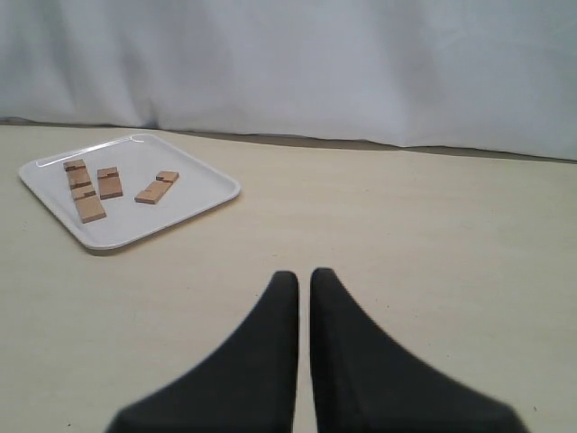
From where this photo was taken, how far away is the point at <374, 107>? 0.66 m.
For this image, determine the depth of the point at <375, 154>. 0.67 m.
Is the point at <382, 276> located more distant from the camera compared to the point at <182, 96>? No.
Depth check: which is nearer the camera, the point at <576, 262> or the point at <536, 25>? The point at <576, 262>.
